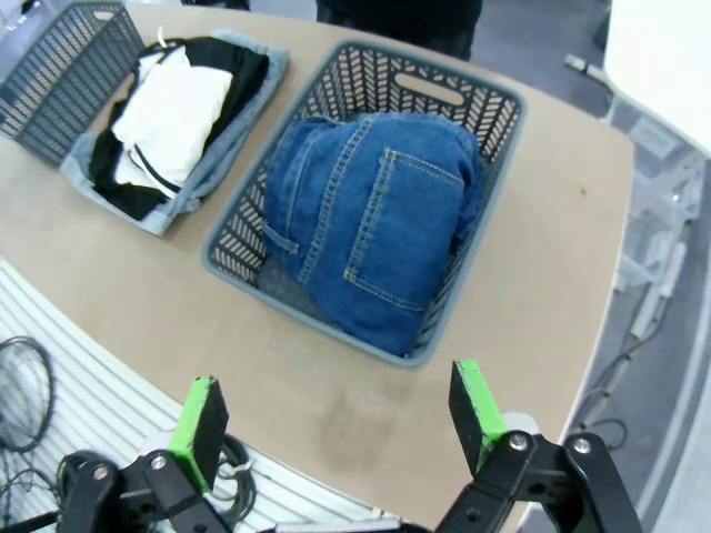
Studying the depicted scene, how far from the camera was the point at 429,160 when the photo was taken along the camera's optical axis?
337mm

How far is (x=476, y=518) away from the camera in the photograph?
73mm

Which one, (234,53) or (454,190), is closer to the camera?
(454,190)

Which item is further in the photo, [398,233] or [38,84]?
[38,84]

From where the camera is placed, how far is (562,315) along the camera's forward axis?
432mm

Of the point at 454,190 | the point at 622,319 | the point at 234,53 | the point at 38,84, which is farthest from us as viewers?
the point at 622,319

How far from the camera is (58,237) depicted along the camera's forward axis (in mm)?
515

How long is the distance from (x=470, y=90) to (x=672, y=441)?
157.7 cm

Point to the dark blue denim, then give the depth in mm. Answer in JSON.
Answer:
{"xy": [372, 222], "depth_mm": 355}

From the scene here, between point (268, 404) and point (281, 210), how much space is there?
0.216 metres

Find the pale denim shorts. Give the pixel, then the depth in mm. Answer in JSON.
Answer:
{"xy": [258, 98], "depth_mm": 508}

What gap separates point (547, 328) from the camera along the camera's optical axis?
430mm

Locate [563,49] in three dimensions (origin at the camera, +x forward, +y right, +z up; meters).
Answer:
(1.624, 1.060, 1.153)

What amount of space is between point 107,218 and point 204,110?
222 millimetres

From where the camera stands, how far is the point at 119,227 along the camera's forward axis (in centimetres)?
50.7

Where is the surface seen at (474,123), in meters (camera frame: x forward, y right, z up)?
(0.442, 0.143, 0.181)

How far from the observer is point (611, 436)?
3.830 ft

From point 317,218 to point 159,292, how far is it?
0.247m

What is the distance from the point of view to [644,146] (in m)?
1.441

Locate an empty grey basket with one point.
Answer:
[67,67]
